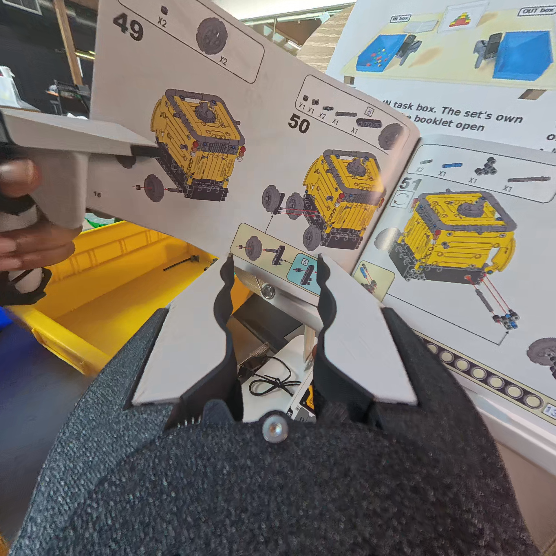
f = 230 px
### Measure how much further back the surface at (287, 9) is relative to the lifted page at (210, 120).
3227 mm

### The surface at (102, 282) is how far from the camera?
360 mm

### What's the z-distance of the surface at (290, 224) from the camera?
152 mm

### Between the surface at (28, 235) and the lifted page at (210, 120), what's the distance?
145 mm

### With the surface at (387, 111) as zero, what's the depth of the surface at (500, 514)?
-91 mm

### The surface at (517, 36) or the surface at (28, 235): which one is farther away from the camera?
The surface at (28, 235)

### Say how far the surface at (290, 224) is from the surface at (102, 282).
351 mm

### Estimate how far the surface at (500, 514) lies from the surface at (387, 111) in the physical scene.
168 mm

